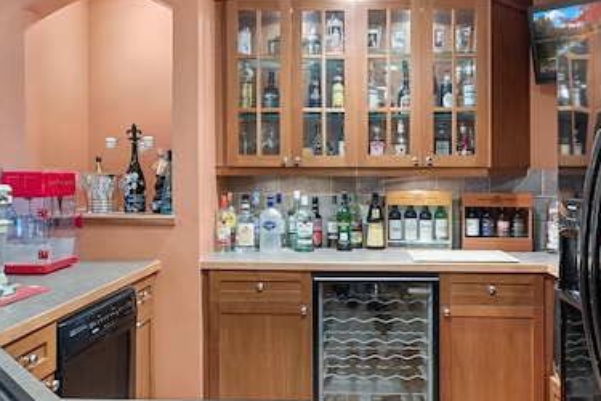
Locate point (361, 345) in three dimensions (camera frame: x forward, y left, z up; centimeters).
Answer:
(306, -31, -74)

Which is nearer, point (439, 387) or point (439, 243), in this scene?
point (439, 387)

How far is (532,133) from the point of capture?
3.36m

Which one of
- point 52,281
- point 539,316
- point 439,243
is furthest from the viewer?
point 439,243

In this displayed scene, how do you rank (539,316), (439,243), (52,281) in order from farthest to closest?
(439,243) > (539,316) > (52,281)

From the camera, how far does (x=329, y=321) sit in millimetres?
3061

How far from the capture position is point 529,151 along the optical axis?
335 centimetres

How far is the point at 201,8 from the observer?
9.75 feet

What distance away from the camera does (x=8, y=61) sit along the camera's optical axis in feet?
9.64

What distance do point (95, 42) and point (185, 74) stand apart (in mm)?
963

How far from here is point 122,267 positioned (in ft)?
9.05

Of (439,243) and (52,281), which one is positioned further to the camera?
(439,243)

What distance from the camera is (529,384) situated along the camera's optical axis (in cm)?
289

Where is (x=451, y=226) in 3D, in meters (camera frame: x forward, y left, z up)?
(3.50, -0.89, -0.16)

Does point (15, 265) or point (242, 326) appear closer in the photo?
point (15, 265)

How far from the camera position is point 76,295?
83.0 inches

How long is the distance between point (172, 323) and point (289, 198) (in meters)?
1.02

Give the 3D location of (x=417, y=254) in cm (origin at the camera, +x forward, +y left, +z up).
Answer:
(320, -63, -29)

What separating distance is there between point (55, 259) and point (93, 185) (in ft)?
2.03

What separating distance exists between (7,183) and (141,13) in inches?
57.5

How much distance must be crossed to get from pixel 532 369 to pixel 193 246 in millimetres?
1764

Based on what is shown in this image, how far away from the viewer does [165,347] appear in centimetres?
298

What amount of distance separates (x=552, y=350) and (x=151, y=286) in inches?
77.0
